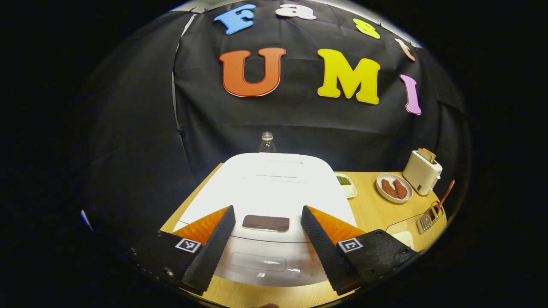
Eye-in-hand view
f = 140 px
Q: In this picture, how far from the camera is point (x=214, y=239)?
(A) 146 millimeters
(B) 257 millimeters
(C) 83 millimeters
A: C
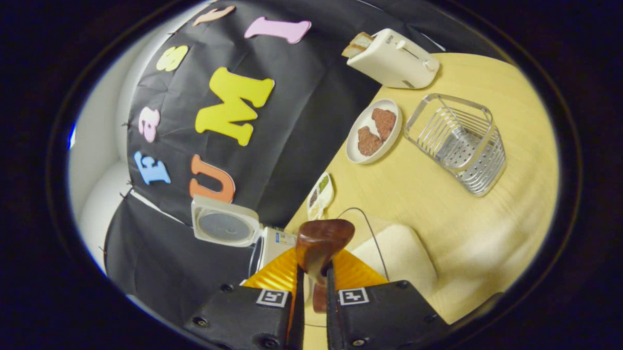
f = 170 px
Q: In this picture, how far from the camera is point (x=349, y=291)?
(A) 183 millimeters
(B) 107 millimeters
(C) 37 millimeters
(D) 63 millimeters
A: D
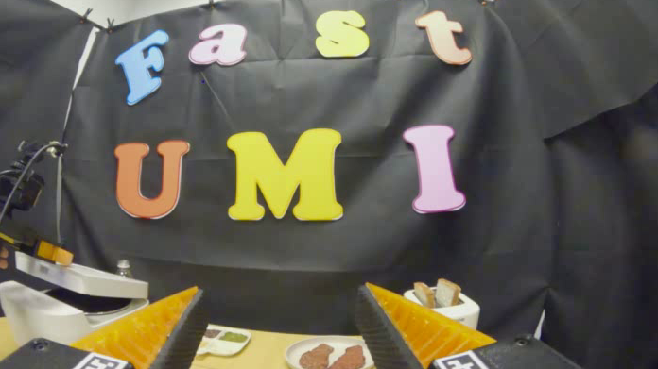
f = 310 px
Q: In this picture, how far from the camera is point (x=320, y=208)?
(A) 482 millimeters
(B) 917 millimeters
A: B
